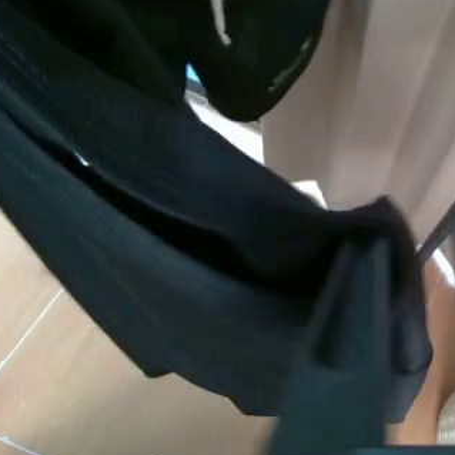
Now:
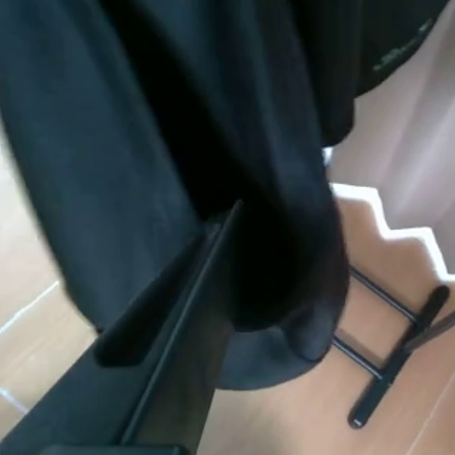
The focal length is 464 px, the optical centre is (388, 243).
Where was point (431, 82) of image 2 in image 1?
[333, 82]
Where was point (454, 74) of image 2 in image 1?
[349, 75]
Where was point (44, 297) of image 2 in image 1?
[21, 345]
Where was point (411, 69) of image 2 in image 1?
[313, 74]
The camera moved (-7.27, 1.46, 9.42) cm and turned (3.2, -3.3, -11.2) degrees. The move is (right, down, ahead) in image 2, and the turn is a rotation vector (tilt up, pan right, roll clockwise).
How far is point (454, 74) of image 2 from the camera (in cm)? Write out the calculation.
Match in image 1: (349, 75)
Lens distortion: small
With the camera's turn undone = (349, 75) rotated by (-3.2, 3.3, 11.2) degrees = (406, 102)
Shift in x = 406 - 454 = -48 px
Pixels from centre = 406 - 388 = 18 px
Depth = (focal length * move right - pixels from centre * move ahead) / shift = (464 * (-7.27) - 18 * 9.42) / (-48) = (-3373.28 - 169.56) / (-48) = -3542.84 / (-48) = 73.8 cm
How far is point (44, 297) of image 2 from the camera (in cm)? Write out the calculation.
Match in image 1: (21, 345)
Lens distortion: too large to triangulate
Estimated depth: about 97.8 cm
